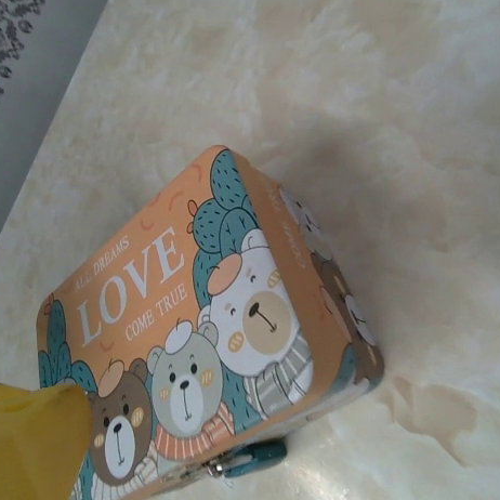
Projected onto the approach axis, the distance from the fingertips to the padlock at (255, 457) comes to 7.6 cm.
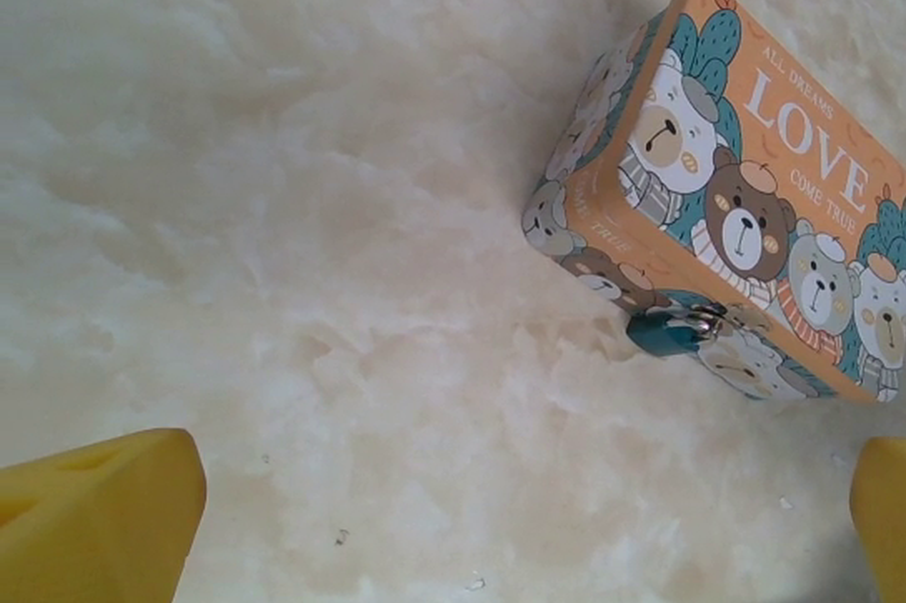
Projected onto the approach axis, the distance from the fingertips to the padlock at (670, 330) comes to 17.7 cm.
